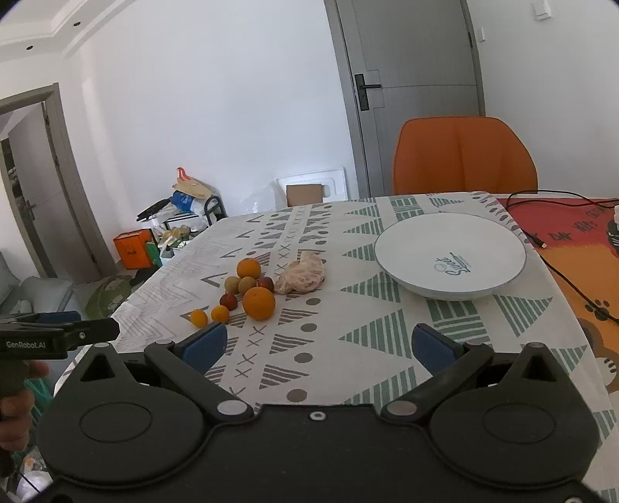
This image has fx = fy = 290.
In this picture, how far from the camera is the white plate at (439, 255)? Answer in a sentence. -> The range from the camera to the white plate at (439, 255) is 39.2 cm.
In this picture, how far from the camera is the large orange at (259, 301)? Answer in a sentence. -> The range from the camera to the large orange at (259, 301) is 34.2 cm.
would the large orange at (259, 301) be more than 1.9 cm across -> Yes.
